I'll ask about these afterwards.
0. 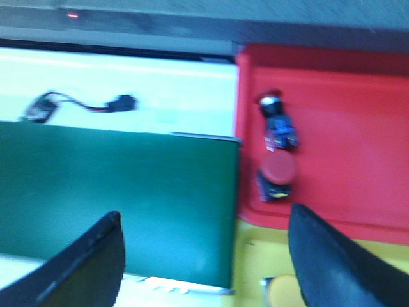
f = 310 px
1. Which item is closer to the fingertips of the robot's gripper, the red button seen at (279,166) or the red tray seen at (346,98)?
red button
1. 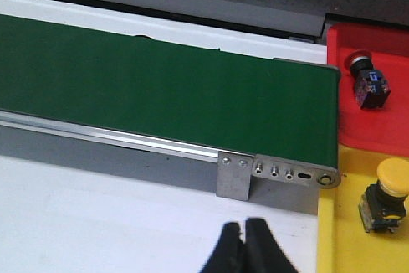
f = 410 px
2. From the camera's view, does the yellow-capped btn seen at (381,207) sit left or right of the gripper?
right
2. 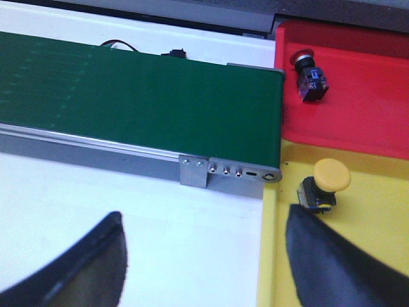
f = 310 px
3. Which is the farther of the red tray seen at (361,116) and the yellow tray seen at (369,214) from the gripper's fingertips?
red tray
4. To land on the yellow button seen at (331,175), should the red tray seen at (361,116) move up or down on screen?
down
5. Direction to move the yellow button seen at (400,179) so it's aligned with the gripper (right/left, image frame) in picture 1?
left
